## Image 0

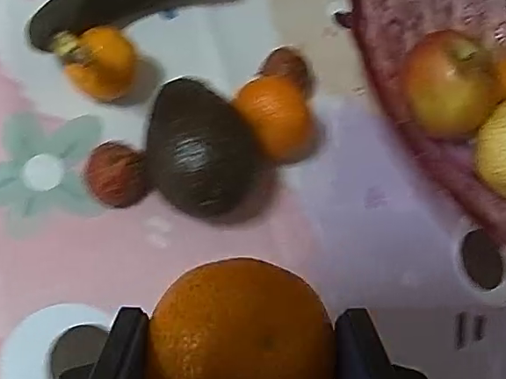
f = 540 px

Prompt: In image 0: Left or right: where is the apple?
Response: Right.

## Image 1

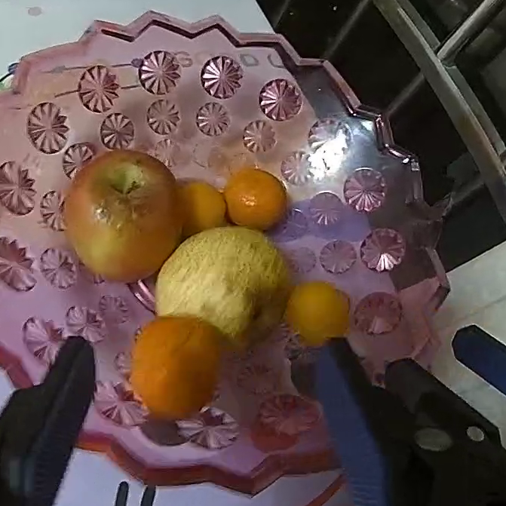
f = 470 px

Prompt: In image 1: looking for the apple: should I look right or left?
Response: Left.

